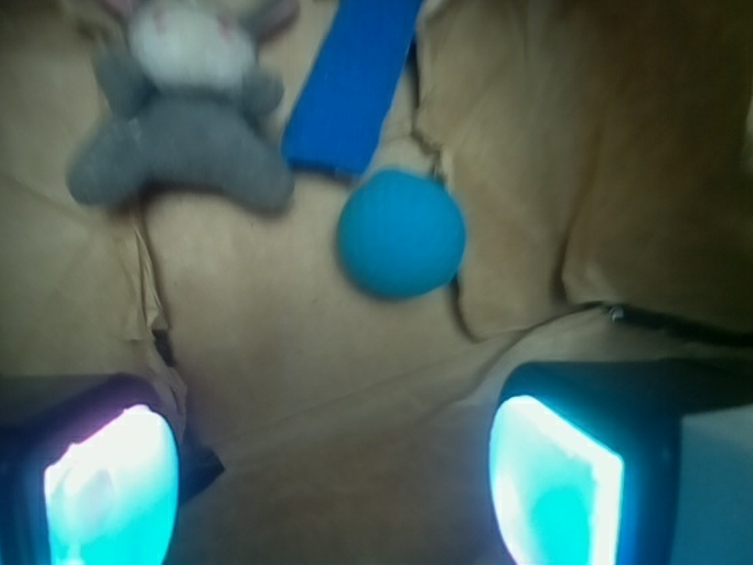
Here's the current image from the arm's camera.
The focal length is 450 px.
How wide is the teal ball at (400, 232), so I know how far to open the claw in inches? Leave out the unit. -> 1.5
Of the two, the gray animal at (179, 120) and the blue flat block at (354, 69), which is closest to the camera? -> gray animal
